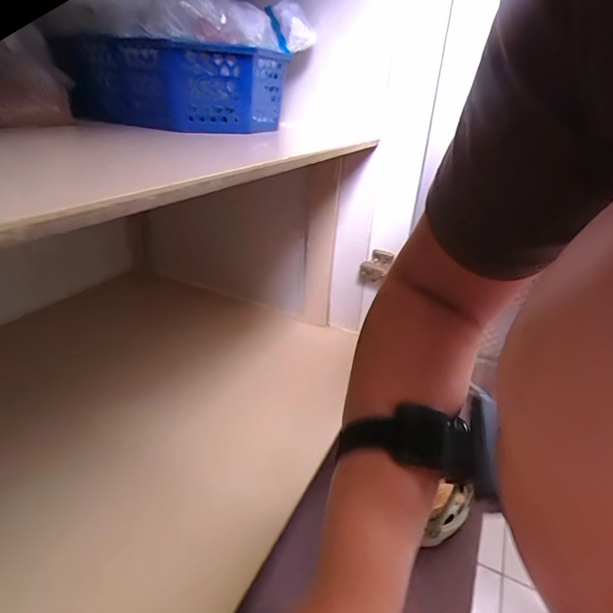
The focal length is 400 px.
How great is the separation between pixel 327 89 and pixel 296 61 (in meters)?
0.049

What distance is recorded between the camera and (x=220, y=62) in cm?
36.6

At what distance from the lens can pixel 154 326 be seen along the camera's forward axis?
0.442m

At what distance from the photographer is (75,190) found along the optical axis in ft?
1.376

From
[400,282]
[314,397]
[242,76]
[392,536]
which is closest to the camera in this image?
[392,536]

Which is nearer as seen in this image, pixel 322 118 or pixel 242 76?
pixel 242 76

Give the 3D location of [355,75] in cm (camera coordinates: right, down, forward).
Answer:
(5.8, -27.4, 47.4)

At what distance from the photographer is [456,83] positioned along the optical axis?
1.385ft

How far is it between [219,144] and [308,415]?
0.305 m

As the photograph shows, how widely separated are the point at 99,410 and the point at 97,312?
100 mm

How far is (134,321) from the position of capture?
43.2 cm

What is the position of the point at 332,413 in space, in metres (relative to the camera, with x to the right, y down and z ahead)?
(0.029, 0.120, 0.449)

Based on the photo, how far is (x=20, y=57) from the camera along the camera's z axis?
36.9 cm

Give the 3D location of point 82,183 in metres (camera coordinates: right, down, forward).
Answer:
(-0.235, -0.129, 0.420)

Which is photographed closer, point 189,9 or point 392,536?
point 392,536

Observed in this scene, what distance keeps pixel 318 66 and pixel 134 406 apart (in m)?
0.424

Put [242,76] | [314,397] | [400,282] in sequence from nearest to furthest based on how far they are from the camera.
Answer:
[400,282] → [242,76] → [314,397]

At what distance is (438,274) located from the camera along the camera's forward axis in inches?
11.42

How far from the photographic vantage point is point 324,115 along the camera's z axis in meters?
0.485

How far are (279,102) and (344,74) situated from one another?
93mm

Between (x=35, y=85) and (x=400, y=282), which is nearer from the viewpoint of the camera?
(x=400, y=282)

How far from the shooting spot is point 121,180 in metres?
0.425

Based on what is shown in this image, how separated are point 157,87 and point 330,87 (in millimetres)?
200
